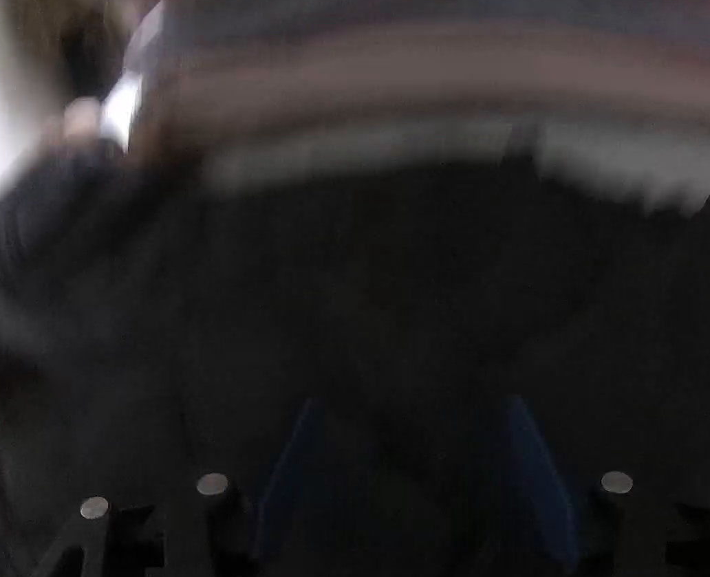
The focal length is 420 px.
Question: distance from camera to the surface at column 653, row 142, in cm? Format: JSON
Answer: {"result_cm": 26.5}

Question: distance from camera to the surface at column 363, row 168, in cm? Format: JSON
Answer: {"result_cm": 29.2}

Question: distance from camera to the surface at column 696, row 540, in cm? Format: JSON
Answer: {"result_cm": 5.3}

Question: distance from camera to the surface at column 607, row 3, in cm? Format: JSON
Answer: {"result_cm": 28.2}

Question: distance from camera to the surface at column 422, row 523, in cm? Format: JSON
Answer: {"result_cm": 13.0}

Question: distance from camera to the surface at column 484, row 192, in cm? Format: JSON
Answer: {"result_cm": 24.0}

